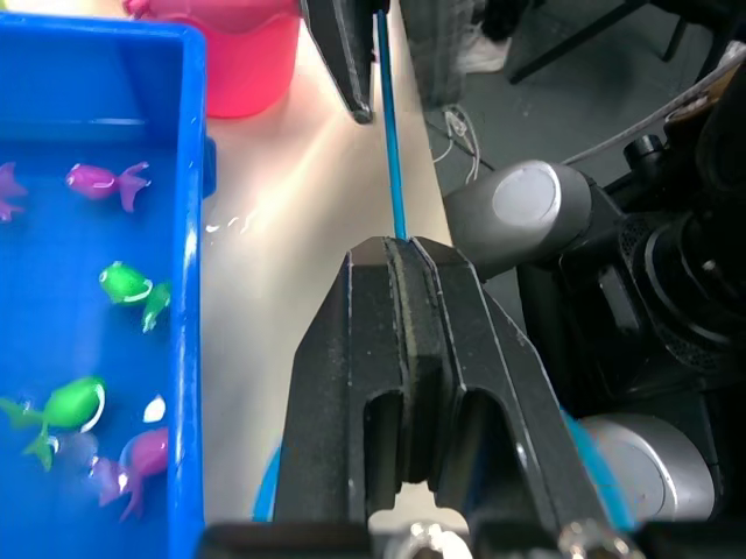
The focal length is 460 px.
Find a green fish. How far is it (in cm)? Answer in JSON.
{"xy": [128, 288], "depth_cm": 22.0}
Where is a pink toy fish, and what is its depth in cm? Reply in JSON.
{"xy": [143, 459], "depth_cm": 19.2}
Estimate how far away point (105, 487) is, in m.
0.191
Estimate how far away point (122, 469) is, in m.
0.193
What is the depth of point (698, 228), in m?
0.310
